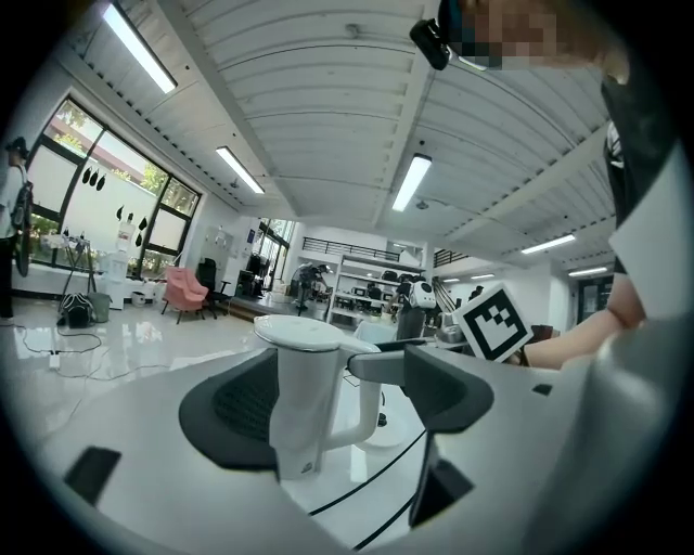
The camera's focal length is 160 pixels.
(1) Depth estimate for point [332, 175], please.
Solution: Its depth is about 96.0 in.
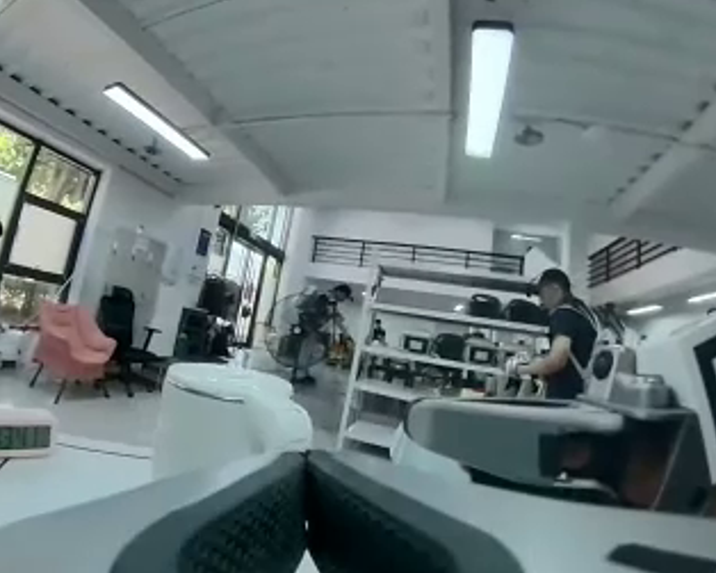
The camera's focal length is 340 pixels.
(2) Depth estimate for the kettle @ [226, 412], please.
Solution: Its depth is about 10.7 in.
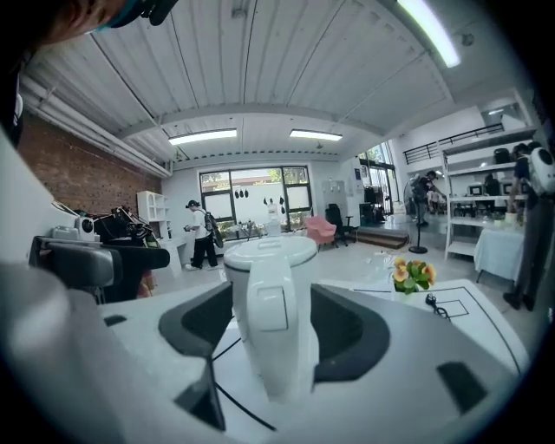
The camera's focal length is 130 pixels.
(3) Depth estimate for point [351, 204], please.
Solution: Its depth is about 150.7 in.
